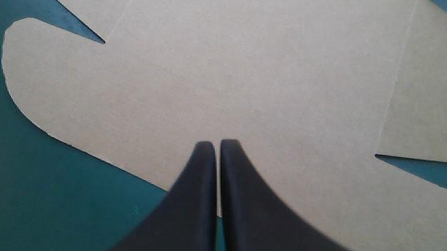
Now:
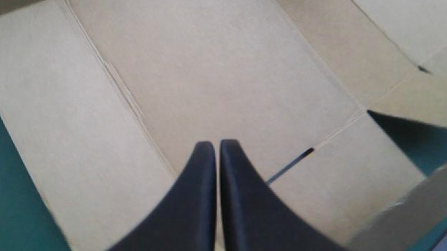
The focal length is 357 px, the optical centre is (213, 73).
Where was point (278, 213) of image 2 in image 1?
on the gripper
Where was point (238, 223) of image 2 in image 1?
on the gripper
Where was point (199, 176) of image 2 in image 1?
on the gripper
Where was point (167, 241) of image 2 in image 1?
on the gripper
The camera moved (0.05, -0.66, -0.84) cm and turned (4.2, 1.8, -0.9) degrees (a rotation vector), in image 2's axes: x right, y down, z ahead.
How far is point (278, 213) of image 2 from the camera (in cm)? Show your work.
In image 1: it moves with the camera, so can't triangulate
Depth: about 7.5 cm
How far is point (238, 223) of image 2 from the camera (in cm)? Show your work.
In image 1: it moves with the camera, so can't triangulate
Depth: about 7.2 cm
